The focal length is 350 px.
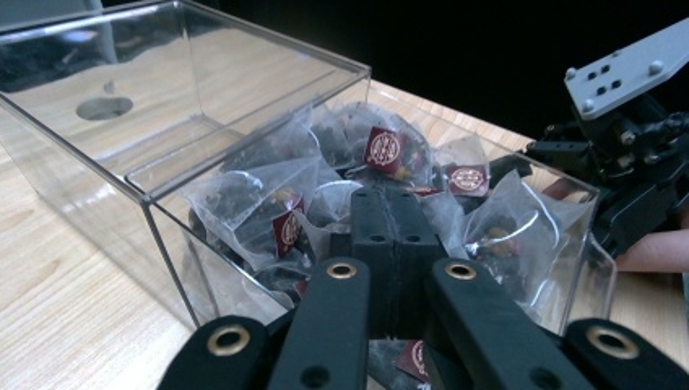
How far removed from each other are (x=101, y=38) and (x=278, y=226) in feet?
0.731

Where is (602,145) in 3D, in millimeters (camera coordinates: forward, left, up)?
(207, -154, 29)

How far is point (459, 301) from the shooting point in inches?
2.53

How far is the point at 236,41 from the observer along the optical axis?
0.875ft

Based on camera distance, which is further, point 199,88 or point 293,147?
point 199,88

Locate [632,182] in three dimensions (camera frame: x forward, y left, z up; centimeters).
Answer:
(20.8, -17.3, 0.7)

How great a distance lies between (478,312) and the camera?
0.201 ft

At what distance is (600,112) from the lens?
188 millimetres

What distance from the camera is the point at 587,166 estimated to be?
24.1 centimetres

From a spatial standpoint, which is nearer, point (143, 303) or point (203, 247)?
point (203, 247)

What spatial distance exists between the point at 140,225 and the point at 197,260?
1.02 inches

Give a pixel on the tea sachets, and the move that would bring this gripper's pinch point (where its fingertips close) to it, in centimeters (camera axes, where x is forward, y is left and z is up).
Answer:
(382,150), offset (6.5, -0.9, 2.9)

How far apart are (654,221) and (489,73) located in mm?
597

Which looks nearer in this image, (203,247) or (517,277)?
(203,247)

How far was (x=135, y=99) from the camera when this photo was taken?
292mm

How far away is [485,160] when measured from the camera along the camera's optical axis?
19.3 centimetres

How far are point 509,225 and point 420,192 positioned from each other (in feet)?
0.132

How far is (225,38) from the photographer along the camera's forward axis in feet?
0.893
